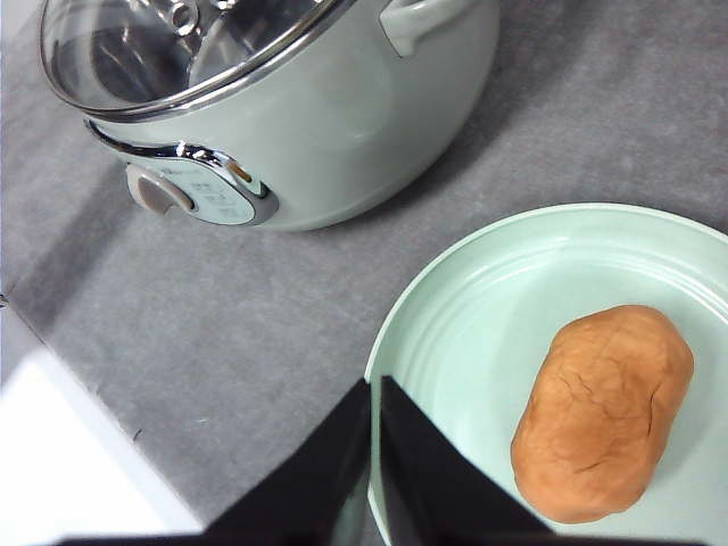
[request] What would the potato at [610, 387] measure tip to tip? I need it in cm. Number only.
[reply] 8.7
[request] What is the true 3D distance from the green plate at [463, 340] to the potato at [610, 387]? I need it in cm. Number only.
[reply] 9.2
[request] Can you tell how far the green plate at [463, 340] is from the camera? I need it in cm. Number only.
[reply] 27.0
